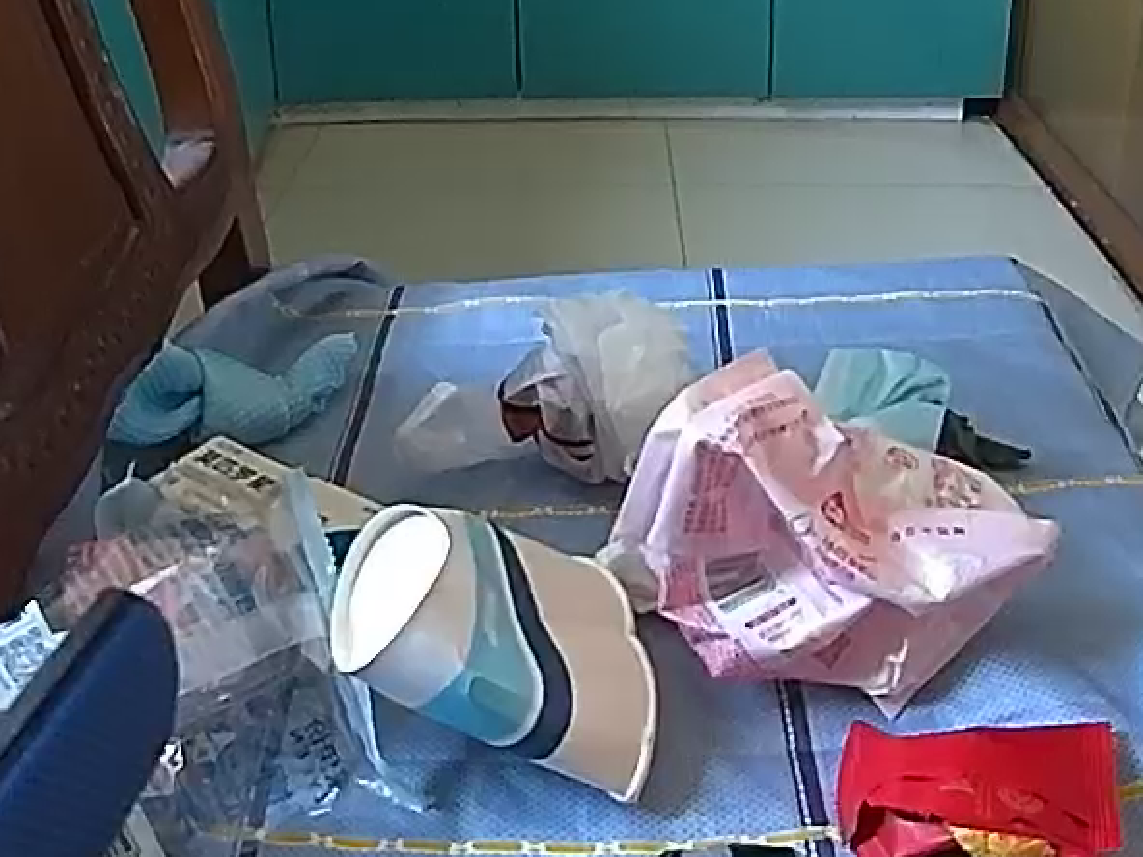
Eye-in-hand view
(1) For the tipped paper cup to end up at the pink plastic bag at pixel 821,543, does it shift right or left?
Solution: right
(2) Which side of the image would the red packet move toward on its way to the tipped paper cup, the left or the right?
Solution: left
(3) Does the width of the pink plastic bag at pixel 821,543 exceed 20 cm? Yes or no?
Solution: no
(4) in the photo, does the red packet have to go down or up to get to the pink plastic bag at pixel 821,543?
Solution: up
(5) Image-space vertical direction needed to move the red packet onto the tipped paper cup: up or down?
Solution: up
